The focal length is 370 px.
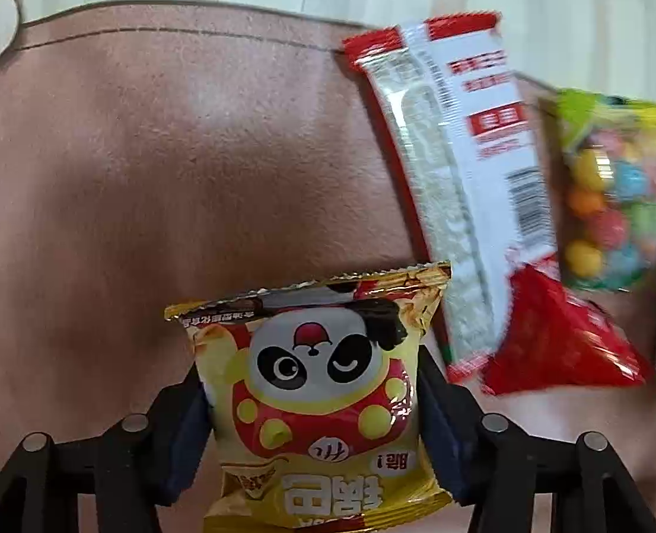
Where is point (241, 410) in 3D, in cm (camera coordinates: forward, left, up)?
(9.8, 2.5, -4.2)

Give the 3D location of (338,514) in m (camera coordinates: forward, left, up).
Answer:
(0.094, -0.004, -0.077)

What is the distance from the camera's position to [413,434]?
9.9 cm

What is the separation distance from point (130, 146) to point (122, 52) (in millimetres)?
37

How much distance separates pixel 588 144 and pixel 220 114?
0.485 feet

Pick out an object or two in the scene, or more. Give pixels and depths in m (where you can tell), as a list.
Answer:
- brown mat (102, 209)
- yellow panda snack bag (318, 405): 0.099 m
- red pack (564, 345)
- candy-ball bag (612, 197): 0.124 m
- red-and-white wafer pack (464, 174)

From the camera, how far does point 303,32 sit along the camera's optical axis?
0.345 ft

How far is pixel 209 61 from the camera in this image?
10.4 centimetres

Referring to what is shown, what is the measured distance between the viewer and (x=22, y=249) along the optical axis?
0.347ft

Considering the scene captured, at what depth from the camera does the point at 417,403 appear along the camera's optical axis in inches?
3.95

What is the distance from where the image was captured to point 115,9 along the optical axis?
0.311ft

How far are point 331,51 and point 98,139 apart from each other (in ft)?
0.286

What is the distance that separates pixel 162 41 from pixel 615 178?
0.193 meters

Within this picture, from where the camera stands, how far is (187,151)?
0.111m

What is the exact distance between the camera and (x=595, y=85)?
113 millimetres
